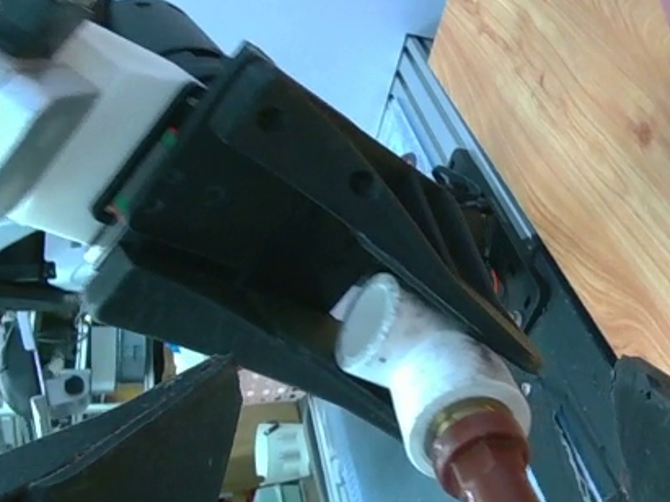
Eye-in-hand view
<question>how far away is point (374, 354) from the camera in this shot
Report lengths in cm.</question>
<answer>20.9 cm, roughly.</answer>
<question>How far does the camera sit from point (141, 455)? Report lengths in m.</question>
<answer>0.107 m from the camera.</answer>
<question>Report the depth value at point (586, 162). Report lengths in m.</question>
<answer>I'd say 0.452 m.</answer>
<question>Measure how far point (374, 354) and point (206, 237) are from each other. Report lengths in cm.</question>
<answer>approx 6.2 cm</answer>
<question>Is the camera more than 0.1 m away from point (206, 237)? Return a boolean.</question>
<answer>True</answer>
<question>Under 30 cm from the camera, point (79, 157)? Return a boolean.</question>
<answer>True</answer>
